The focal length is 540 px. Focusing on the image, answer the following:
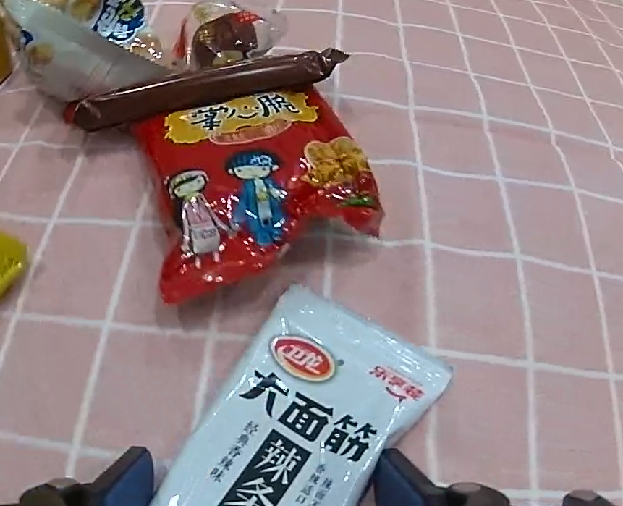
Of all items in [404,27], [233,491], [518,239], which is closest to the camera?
[233,491]

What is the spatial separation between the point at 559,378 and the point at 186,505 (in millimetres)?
139

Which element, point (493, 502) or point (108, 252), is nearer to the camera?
point (493, 502)

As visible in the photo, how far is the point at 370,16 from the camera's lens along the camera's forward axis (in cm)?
33.0

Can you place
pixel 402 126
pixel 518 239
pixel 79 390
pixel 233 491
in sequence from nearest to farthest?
pixel 233 491, pixel 79 390, pixel 518 239, pixel 402 126

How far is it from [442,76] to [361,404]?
214 millimetres

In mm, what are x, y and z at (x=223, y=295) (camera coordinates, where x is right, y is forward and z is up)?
(-32, 193, -15)

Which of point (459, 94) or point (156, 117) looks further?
point (459, 94)

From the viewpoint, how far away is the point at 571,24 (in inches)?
14.40

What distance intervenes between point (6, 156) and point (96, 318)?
11.4cm

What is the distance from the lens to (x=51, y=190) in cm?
22.3

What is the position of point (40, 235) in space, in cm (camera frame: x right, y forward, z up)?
(-11.3, 20.8, 1.0)

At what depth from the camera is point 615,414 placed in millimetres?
175

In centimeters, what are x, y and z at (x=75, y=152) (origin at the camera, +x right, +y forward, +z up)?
(-11.0, 23.8, 5.1)

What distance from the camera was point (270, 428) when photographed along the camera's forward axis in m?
0.136

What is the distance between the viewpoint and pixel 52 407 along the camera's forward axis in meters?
0.163

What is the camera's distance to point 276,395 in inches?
5.62

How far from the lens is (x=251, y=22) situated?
0.257 m

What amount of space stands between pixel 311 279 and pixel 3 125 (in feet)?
0.614

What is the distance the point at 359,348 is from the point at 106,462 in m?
0.087

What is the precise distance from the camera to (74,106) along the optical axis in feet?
0.737

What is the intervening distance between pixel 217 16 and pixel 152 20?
0.080 m

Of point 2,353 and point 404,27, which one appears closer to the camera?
point 2,353
